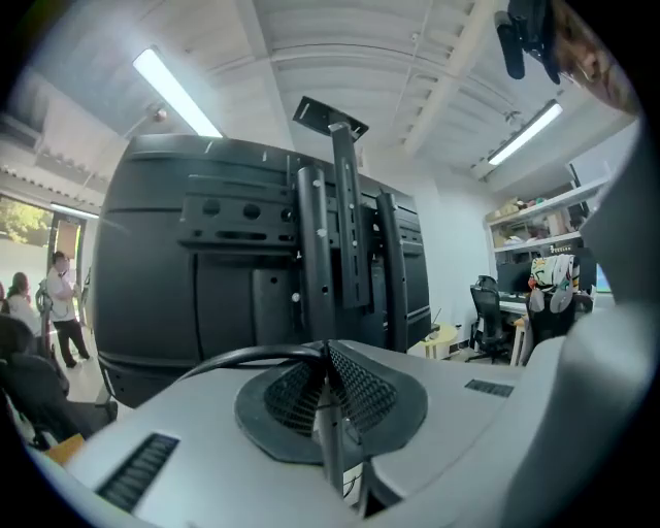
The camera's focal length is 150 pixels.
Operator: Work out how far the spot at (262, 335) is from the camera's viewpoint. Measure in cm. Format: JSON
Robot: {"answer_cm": 28.1}
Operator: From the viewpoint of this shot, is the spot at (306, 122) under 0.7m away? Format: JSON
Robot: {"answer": true}
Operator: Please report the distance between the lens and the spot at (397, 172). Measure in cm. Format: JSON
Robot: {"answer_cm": 182.1}
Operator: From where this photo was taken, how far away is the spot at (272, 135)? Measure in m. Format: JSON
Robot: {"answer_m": 1.462}
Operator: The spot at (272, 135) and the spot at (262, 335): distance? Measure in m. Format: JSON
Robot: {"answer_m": 2.052}
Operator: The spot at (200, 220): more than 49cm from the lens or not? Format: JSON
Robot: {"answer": false}
